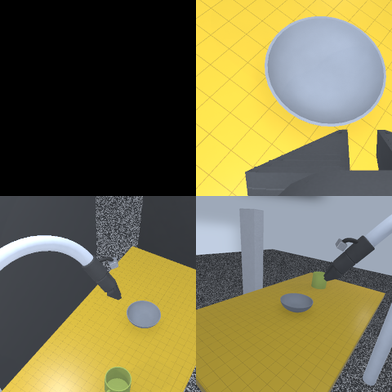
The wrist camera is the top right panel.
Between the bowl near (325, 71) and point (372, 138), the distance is one hundred five millimetres.
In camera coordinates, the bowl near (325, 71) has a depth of two hundred ninety-five millimetres.
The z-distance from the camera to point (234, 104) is two hundred eighty-two millimetres.
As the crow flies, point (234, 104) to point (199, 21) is one hundred twenty-one millimetres.
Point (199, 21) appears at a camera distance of three hundred eighteen millimetres.
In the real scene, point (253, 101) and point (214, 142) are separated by fifty-eight millimetres, point to point.
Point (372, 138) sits two hundred seventy millimetres from the camera.
